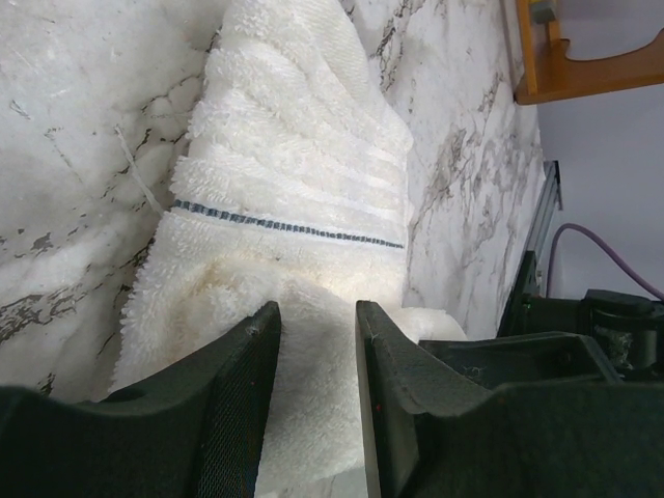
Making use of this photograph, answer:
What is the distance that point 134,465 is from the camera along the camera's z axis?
0.051 metres

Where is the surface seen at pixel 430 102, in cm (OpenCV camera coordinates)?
(6.6, -9.9, 30.3)

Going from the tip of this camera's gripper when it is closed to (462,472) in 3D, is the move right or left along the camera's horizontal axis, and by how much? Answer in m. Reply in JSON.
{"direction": "right", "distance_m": 0.019}

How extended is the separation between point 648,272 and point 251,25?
2.674 ft

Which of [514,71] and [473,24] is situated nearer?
[473,24]

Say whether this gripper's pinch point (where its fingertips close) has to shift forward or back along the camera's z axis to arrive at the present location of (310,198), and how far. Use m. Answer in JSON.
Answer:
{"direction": "forward", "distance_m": 0.023}

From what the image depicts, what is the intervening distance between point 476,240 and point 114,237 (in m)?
0.326

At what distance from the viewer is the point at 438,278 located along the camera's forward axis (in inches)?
12.53

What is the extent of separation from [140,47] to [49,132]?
0.125 ft

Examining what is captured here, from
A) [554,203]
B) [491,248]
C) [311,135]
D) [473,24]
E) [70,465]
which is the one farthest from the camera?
[554,203]

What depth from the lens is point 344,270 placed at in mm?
188

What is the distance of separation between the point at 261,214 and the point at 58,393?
77 millimetres

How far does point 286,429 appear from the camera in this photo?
149 mm

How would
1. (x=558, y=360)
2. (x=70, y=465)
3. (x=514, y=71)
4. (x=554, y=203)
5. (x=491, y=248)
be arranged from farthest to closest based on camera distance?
1. (x=554, y=203)
2. (x=514, y=71)
3. (x=491, y=248)
4. (x=558, y=360)
5. (x=70, y=465)

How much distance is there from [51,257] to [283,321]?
0.069 m

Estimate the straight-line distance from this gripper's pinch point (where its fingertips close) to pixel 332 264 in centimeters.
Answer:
3.5

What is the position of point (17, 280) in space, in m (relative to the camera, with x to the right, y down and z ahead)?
(-0.073, 0.007, 0.104)

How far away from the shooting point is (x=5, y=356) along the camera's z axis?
10.2 cm

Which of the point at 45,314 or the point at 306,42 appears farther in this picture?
the point at 306,42

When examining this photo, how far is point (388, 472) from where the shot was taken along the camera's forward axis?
0.077 meters

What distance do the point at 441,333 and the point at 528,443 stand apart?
19.6 centimetres

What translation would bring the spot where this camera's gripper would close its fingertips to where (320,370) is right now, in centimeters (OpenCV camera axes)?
(0.2, 2.2, 0.8)

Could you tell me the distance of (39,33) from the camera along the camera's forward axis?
108 millimetres

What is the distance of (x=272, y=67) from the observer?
0.149 meters

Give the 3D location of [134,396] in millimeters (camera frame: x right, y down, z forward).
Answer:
(-32, 24, 72)

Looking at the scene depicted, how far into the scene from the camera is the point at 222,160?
141mm

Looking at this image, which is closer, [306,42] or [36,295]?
[36,295]
